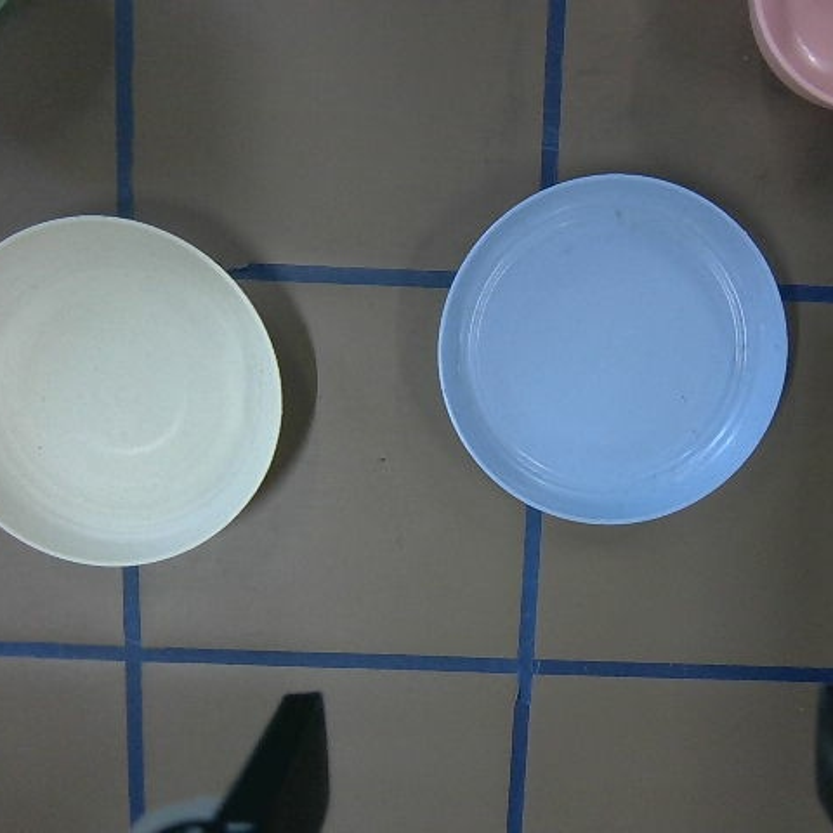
1. Determine the displacement, expressed in the gripper frame, that brings the fingertips to the cream-white plate at column 115, row 408.
(a) right by 248 millimeters, down by 33 millimeters, forward by 326 millimeters
(b) left by 248 millimeters, up by 33 millimeters, forward by 326 millimeters
(c) right by 248 millimeters, up by 33 millimeters, forward by 326 millimeters
(d) left by 248 millimeters, down by 33 millimeters, forward by 326 millimeters
b
